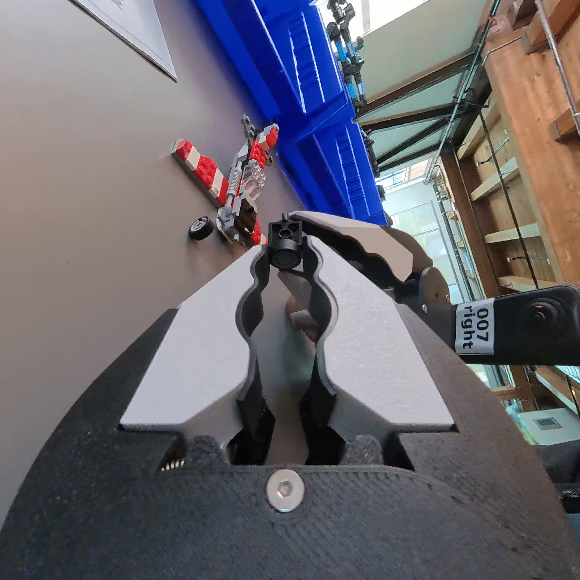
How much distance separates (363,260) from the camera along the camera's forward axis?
0.19m

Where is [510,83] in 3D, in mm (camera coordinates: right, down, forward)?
(2974, -2811, 4217)

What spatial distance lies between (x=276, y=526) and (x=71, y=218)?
0.402 feet

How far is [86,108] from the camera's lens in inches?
5.37

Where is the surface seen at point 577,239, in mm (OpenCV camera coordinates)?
(3706, -670, 4136)

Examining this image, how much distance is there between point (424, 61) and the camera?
4.62m

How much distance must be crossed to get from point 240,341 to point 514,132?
5603 mm

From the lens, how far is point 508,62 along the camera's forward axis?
4205 millimetres

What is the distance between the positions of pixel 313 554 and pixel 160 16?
0.31 meters

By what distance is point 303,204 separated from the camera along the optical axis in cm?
46.1

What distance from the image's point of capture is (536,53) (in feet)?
13.41

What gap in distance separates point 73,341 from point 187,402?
6.4 centimetres

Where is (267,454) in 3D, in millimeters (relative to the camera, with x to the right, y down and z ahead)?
(-14, 98, 192)

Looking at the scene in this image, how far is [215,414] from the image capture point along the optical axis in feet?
0.22

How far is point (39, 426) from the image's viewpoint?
3.57 inches

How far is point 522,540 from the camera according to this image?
5.0cm

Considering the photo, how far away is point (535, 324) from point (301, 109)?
0.34 meters
